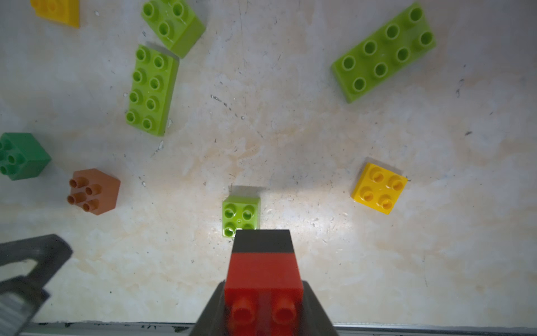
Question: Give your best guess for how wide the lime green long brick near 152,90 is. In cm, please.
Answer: 3.5 cm

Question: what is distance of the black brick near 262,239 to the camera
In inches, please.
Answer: 3.8 in

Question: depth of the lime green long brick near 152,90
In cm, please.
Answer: 16.0 cm

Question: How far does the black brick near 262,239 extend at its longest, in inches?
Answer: 1.2 in

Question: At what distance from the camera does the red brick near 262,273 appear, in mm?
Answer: 77 mm

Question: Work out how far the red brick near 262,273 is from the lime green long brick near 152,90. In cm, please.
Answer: 16.4 cm

